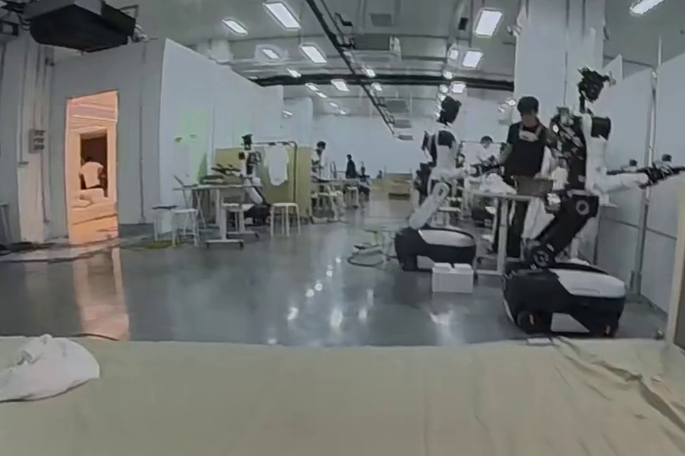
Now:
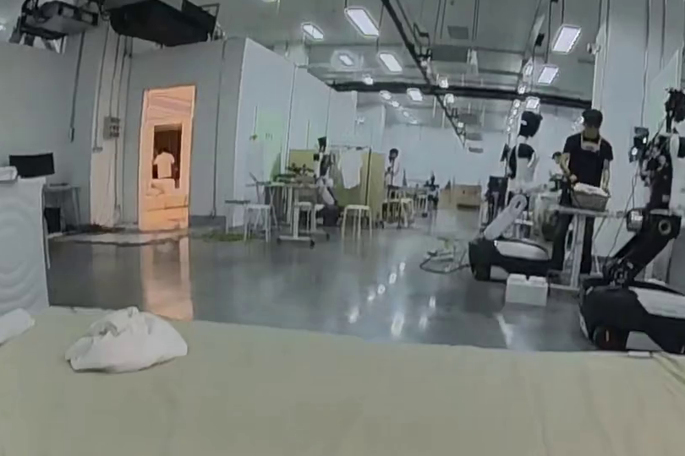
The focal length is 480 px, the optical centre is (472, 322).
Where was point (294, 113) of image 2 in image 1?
[219, 111]
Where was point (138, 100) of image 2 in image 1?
[61, 109]
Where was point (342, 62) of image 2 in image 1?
[267, 56]
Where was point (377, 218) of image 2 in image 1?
[306, 213]
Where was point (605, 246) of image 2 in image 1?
[529, 228]
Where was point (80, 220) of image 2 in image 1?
[11, 239]
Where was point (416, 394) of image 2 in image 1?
[309, 400]
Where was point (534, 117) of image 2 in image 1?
[453, 104]
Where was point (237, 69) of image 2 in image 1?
[158, 71]
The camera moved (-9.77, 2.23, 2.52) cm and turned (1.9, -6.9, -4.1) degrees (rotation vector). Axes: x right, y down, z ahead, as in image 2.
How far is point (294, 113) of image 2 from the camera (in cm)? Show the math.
In image 1: (219, 111)
Lens distortion: too large to triangulate
Depth ≈ 666.5 cm
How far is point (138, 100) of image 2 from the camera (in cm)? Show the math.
In image 1: (61, 109)
Lens distortion: too large to triangulate
Depth ≈ 568.8 cm
